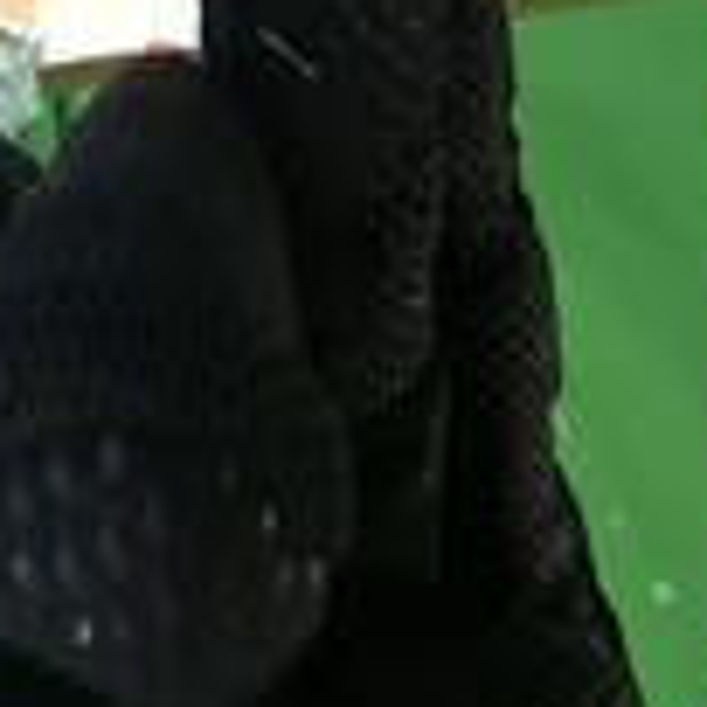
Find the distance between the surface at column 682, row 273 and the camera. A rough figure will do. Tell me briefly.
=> 108cm.
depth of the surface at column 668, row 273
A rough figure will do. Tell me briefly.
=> 108cm from the camera.
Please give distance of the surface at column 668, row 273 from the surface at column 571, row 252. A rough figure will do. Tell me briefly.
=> Straight line: 12cm.
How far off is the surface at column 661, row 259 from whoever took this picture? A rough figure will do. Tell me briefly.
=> Close to 109cm.
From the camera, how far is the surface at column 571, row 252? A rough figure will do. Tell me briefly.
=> It's 111cm away.
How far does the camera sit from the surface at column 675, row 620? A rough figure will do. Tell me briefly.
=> The depth is 110cm.
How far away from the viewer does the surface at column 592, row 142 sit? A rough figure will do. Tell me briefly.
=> Looks like 109cm.
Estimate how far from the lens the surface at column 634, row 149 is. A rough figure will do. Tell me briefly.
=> That's 108cm.
